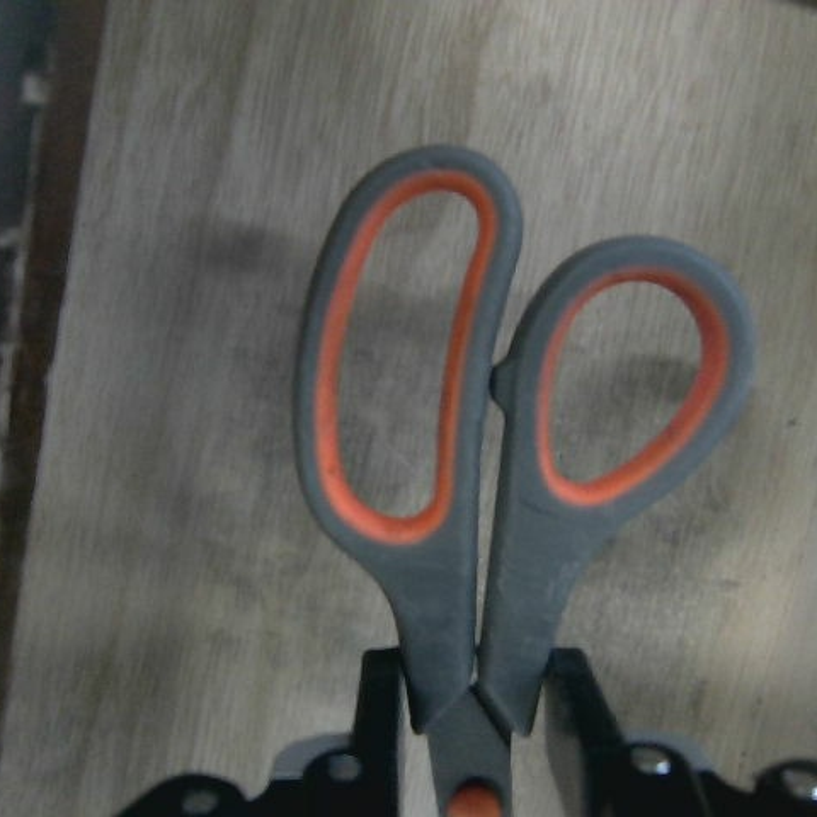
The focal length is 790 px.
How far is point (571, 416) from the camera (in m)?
0.185
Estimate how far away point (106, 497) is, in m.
0.190
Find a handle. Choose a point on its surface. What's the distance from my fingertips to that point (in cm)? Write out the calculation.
Where the fingertips would meet: pixel (474, 695), depth ≈ 16.0 cm
Handle: pixel (421, 554), depth ≈ 13.4 cm
Ahead = object depth - fingertip depth = 13.4 - 16.0 = -2.6 cm
Right of the fingertips ≈ -1.1 cm
Down from the fingertips ≈ -3.4 cm
Straight-line distance = √(ahead² + right² + down²) = √((-2.6)² + (-1.1)² + (-3.4)²) = 4.4 cm
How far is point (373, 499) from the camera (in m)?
0.188
